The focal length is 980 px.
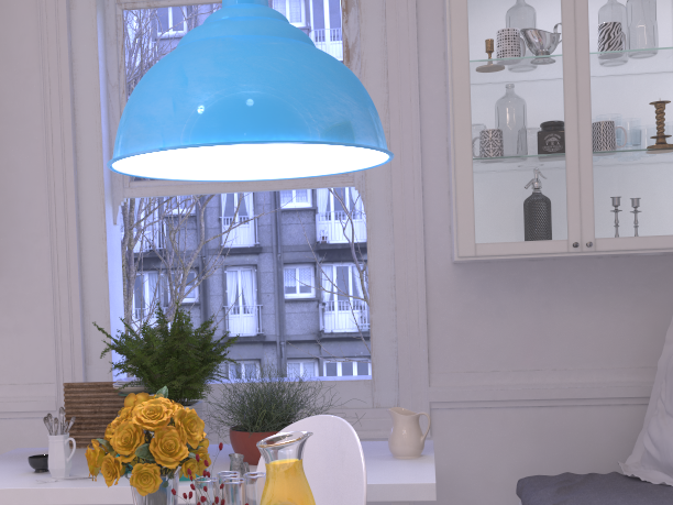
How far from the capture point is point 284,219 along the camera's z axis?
709 centimetres

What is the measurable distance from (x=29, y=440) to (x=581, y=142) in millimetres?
2355

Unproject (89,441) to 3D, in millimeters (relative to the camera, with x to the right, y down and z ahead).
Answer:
(-885, 677, 3435)

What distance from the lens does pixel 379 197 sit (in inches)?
146

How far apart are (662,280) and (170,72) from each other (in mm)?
2373

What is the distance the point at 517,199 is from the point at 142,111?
1750 mm

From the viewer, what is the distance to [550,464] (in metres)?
3.59

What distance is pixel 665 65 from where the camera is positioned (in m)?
3.22

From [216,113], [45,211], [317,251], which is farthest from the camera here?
[317,251]

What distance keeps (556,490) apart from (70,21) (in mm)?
2525

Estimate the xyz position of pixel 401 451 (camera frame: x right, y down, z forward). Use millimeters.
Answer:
(204, 619, 3006)

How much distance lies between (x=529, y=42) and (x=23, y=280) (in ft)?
6.86

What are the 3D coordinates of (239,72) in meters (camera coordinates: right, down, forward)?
(-0.17, -0.32, 1.73)

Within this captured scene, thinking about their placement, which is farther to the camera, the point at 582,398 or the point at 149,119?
the point at 582,398

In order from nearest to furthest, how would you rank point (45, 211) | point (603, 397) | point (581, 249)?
point (581, 249) → point (603, 397) → point (45, 211)

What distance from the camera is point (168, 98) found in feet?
5.72

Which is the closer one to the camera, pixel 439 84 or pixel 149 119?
pixel 149 119

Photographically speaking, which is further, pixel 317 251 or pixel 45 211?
pixel 317 251

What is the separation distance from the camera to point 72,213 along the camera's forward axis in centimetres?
379

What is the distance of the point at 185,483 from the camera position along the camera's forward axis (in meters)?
2.73

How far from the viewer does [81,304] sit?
12.5 ft

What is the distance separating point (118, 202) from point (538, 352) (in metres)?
1.75

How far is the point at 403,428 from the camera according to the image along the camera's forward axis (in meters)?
3.02
